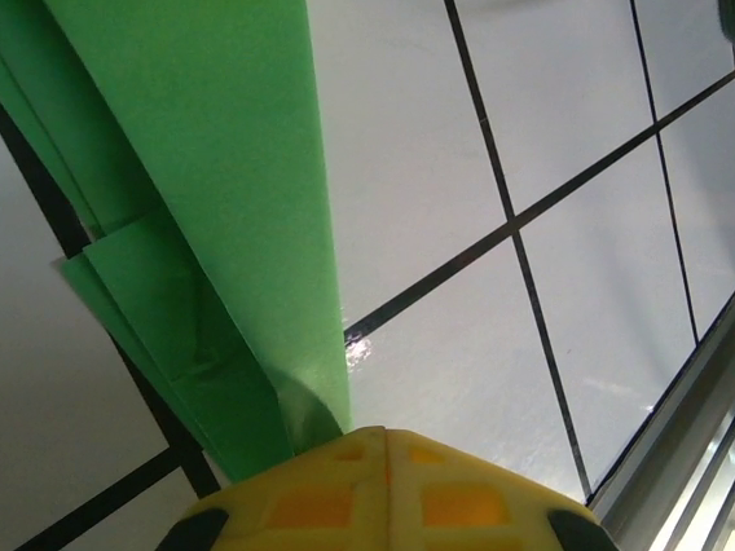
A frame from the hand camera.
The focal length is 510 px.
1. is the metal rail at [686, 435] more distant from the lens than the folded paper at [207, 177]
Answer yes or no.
Yes
